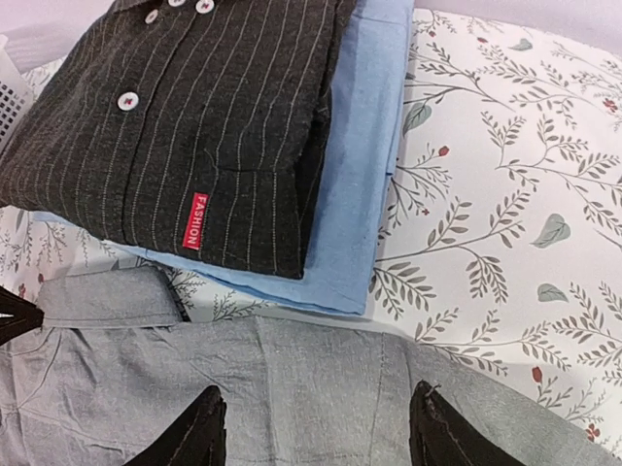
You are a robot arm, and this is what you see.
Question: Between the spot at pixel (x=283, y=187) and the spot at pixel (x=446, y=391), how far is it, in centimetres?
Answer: 13.6 centimetres

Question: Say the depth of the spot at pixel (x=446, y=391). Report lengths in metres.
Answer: 0.155 metres

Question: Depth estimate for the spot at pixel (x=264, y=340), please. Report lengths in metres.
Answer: 0.180 metres

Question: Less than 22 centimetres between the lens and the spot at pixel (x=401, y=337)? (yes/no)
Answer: Yes

